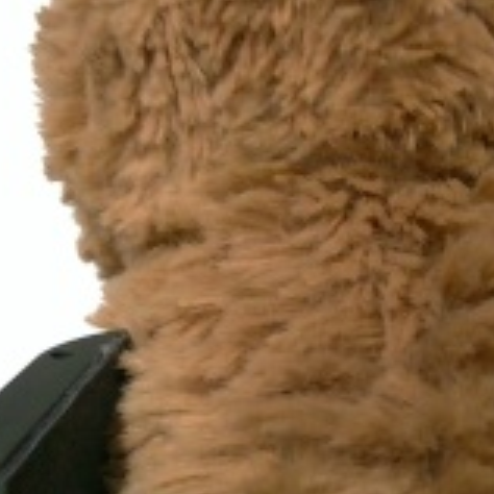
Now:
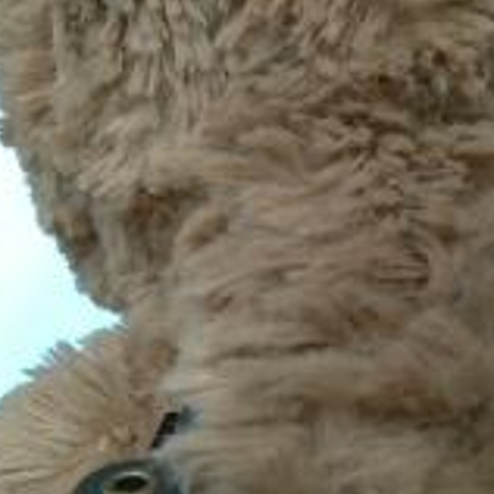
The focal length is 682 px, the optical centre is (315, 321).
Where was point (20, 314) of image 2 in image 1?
out of view
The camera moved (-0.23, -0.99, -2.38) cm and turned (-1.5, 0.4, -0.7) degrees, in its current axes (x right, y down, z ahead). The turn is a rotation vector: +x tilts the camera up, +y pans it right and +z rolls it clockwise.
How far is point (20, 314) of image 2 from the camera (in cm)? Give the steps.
In image 1: out of view, so can't triangulate
Estimated depth ≈ 22.6 cm
